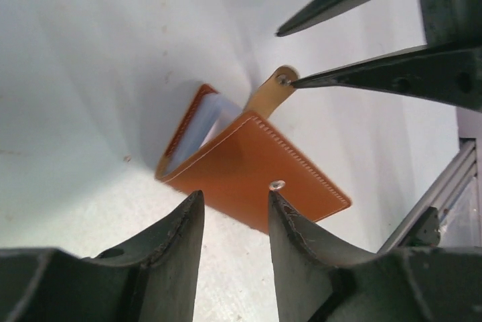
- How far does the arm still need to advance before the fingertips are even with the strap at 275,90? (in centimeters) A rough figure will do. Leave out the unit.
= 9
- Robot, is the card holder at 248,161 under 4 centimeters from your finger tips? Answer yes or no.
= yes
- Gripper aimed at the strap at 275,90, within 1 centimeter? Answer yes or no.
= no
